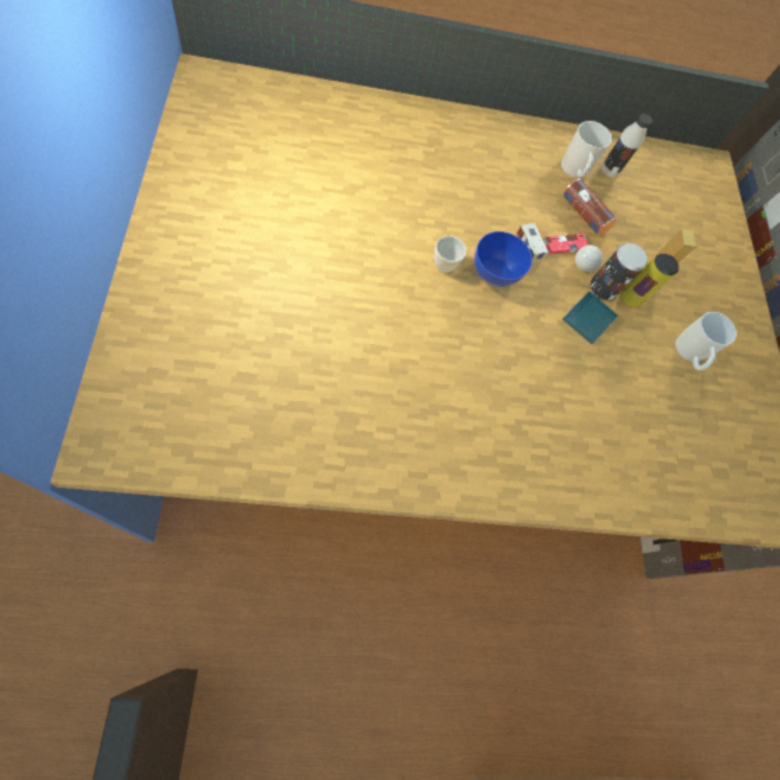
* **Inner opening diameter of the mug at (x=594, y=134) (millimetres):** 78
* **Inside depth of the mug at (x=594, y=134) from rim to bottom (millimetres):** 94
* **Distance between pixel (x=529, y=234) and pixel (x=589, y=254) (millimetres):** 134
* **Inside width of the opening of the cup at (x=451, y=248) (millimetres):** 61
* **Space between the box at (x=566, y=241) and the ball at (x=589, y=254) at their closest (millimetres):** 14
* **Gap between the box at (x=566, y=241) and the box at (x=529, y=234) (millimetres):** 18
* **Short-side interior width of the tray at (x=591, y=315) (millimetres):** 78
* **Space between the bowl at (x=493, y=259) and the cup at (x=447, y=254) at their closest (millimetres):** 20
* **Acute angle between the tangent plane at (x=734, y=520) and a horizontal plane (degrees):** 0
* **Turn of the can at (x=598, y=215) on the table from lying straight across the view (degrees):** 56
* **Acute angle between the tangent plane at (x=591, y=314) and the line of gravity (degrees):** 90
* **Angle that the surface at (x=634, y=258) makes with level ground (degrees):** 1
